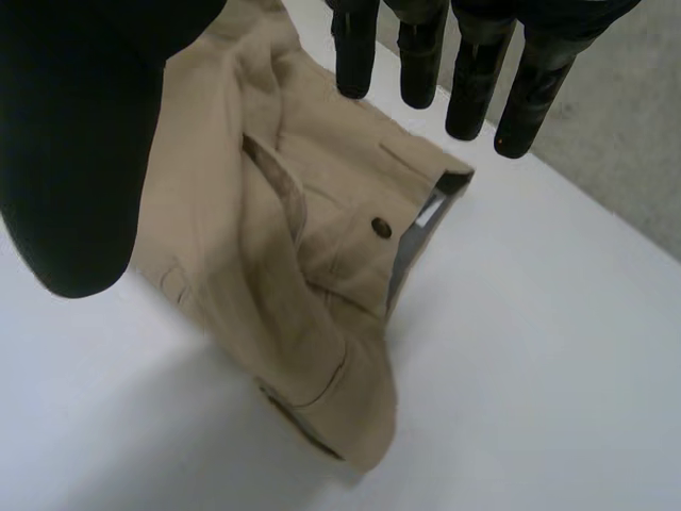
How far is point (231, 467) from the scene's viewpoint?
174 millimetres

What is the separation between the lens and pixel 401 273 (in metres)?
0.307

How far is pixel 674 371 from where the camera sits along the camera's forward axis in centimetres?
37.4

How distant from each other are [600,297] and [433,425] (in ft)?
0.907

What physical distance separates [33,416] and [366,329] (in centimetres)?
16.4

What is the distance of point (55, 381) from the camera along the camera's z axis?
0.172 meters

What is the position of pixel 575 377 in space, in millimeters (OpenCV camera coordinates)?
(176, 93, 307)

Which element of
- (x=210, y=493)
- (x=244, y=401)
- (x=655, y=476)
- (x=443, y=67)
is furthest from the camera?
(x=443, y=67)

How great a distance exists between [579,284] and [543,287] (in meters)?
0.061

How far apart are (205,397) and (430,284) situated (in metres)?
0.184

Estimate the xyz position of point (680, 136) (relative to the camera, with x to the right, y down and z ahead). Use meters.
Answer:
(0.443, -0.149, 0.535)

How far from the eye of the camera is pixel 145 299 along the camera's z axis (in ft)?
0.692

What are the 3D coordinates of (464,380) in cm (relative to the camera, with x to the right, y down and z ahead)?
(8.0, 8.0, 26.2)

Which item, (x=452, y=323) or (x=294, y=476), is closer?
(x=294, y=476)

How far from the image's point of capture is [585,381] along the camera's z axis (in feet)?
1.012

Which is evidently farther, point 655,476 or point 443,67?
point 443,67

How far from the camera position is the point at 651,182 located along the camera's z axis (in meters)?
0.570

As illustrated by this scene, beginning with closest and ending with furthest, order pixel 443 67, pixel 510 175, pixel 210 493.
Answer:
pixel 210 493
pixel 510 175
pixel 443 67

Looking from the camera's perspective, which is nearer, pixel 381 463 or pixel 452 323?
pixel 381 463

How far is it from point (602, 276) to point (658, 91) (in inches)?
10.98

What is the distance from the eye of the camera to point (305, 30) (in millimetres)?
625

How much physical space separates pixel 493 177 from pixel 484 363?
0.302 metres

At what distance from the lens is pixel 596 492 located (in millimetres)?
243
